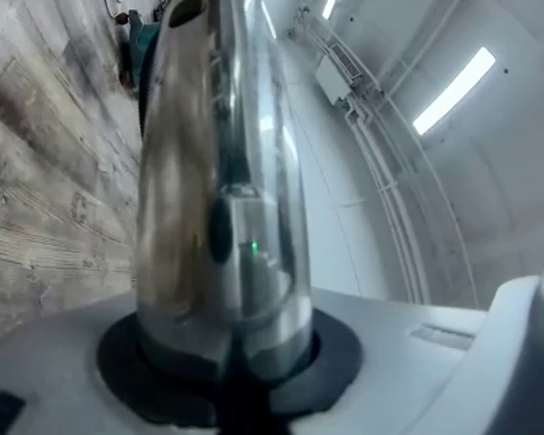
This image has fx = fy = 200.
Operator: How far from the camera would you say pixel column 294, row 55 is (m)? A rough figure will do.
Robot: Approximately 3.85 metres.
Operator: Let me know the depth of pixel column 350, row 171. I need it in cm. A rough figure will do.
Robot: Looks like 331 centimetres.
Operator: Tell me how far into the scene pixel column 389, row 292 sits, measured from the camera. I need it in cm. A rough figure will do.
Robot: 298 centimetres from the camera.
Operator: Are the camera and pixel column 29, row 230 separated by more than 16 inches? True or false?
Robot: False.
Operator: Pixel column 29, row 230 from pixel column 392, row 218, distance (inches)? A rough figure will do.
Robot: That's roughly 129 inches.
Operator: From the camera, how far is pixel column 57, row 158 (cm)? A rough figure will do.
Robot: Somewhere near 23 centimetres.
